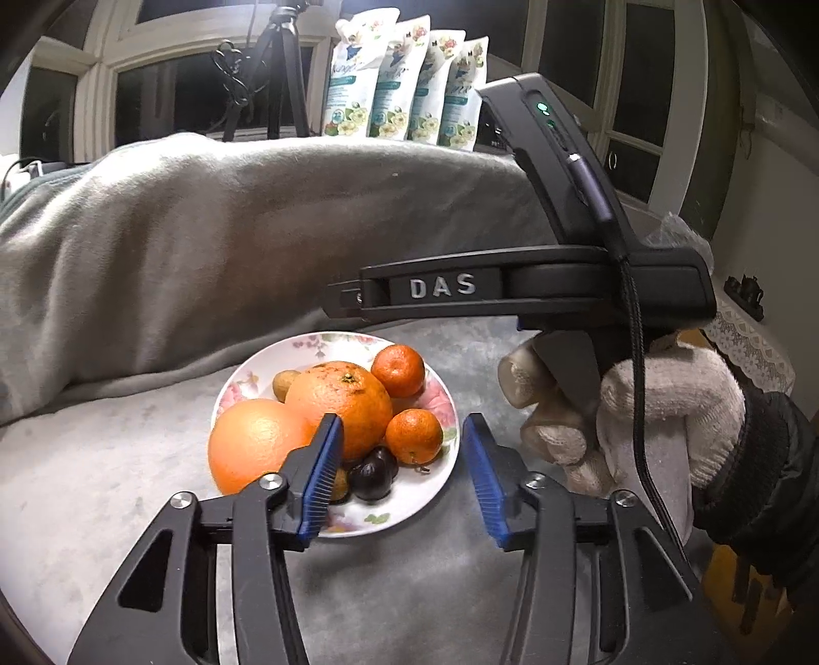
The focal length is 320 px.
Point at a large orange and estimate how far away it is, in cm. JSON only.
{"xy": [337, 386], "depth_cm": 19.2}
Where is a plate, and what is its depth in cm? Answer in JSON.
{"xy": [413, 488], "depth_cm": 18.5}
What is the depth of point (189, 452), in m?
0.192
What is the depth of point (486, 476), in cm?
8.8
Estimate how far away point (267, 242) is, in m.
0.232
